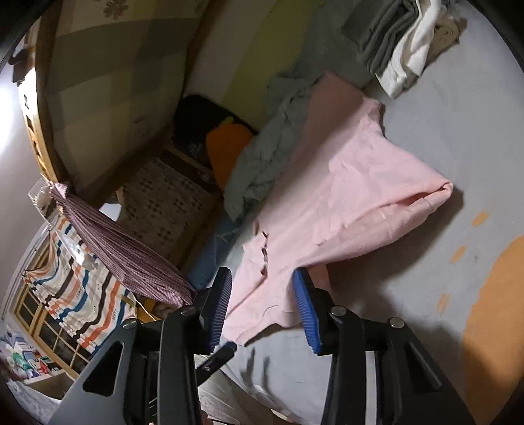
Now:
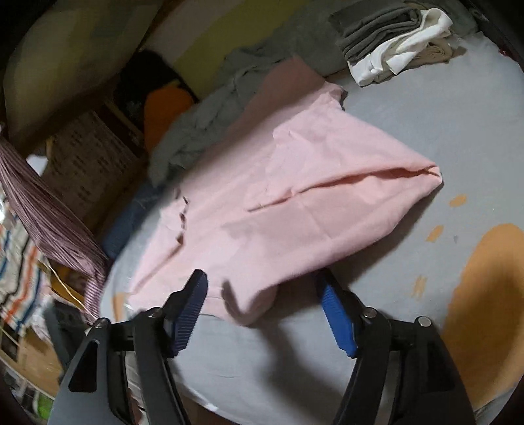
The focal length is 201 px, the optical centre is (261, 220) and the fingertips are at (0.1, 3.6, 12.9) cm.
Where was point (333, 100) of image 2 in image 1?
[372, 123]
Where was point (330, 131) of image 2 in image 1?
[373, 161]
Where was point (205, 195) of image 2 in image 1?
[281, 229]
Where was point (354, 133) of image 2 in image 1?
[391, 162]
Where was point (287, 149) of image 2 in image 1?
[343, 182]
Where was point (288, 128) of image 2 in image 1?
[341, 160]
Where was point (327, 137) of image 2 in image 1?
[371, 167]
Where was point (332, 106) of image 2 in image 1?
[372, 131]
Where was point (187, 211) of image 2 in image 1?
[268, 245]
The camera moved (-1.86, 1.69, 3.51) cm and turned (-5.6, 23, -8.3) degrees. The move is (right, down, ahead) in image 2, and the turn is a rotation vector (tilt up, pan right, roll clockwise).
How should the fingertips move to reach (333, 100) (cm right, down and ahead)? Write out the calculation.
In image 1: (372, 123)
Lens distortion: too large to triangulate
Depth ≈ 20.6 cm
Right of the camera ≈ 9.0 cm
Down from the camera ≈ -14.9 cm
Offset = (right, down, depth) - fingertips = (9.0, -14.9, 20.6) - (0.1, 3.6, 12.9) = (8.9, -18.5, 7.7) cm
Between the fingers? no
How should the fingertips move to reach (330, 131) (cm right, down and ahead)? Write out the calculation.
In image 1: (373, 161)
Lens distortion: too large to triangulate
Depth ≈ 17.3 cm
Right of the camera ≈ 6.7 cm
Down from the camera ≈ -8.6 cm
Offset = (right, down, depth) - fingertips = (6.7, -8.6, 17.3) - (0.1, 3.6, 12.9) = (6.6, -12.2, 4.4) cm
Between the fingers? no
